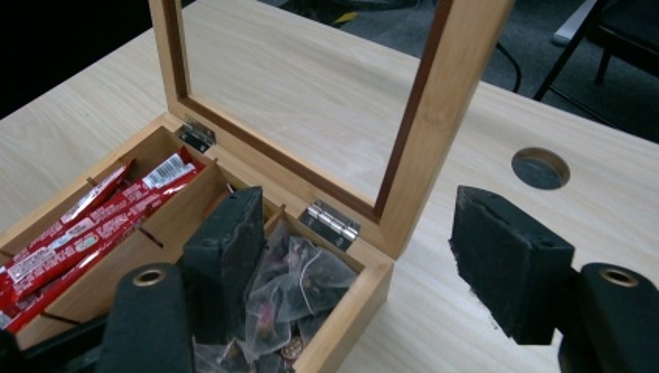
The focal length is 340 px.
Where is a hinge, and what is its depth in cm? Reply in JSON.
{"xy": [320, 218], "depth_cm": 21.9}
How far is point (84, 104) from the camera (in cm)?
42.0
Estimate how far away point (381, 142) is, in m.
0.193
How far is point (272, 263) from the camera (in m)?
0.225
